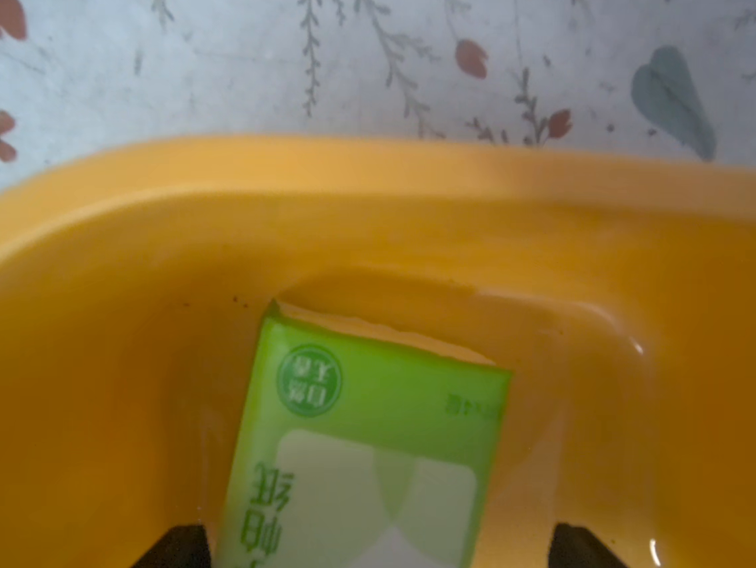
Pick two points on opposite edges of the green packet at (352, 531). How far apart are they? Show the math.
Physical size ≈ 4.8 cm
Edge pixels: (225, 505), (471, 557)
Size in the image = √((471 - 225)² + (557 - 505)²) = 251 px
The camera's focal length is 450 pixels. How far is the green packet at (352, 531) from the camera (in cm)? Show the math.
Depth = focal length × physical size / size in the image = 450 × 4.8 / 251 = 8.6 cm
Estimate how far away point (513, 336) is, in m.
0.12
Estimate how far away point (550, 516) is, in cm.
12.2
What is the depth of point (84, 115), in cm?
10.6
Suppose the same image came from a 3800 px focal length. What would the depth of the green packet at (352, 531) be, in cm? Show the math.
Depth = focal length × physical size / size in the image = 3800 × 4.8 / 251 = 72.7 cm
